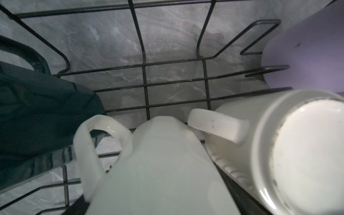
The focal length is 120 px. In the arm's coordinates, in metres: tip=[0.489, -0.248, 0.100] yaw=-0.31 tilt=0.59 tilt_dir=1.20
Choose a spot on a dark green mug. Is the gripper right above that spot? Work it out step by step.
Dark green mug: pixel (37, 111)
Spot straight below the gripper: (161, 154)
Error right in the image ≈ -0.079 m
Error up in the image ≈ 0.047 m
Image right, in the arm's axes = (cos(yaw), sin(yaw)) = (cos(-0.31), sin(-0.31)) = (0.952, -0.305)
Image up, in the arm's axes = (-sin(yaw), cos(yaw)) = (0.305, 0.952)
Move = error right × image right + error up × image up = -0.079 × (0.952, -0.305) + 0.047 × (0.305, 0.952) = (-0.061, 0.069) m
New position = tip + move = (0.489, -0.248) + (-0.061, 0.069) = (0.428, -0.179) m
Length of the move = √((-0.061)² + 0.069²) = 0.092 m
Lined up (within 0.02 m)? 0.092 ≥ 0.02, so no
